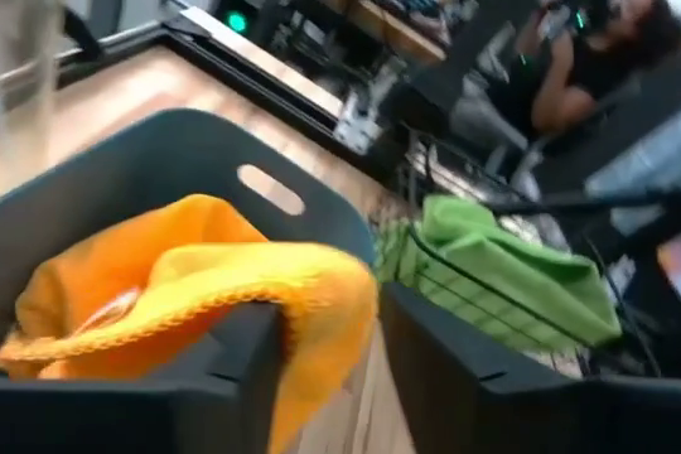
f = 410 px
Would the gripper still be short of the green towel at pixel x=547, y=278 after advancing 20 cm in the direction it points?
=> yes
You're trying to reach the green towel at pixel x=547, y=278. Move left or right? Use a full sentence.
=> Relative to the end effector, the green towel at pixel x=547, y=278 falls on the right.
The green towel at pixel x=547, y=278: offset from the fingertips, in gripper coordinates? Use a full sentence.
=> It's 24.7 cm to the right, 13.5 cm down and 28.5 cm forward.
